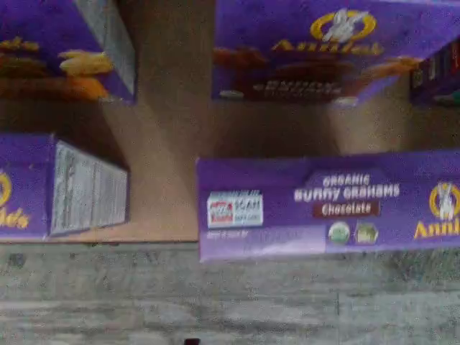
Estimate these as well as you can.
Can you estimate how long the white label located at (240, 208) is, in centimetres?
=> 2.5
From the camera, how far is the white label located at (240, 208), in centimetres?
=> 19.3
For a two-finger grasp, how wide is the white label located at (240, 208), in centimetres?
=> 1.5
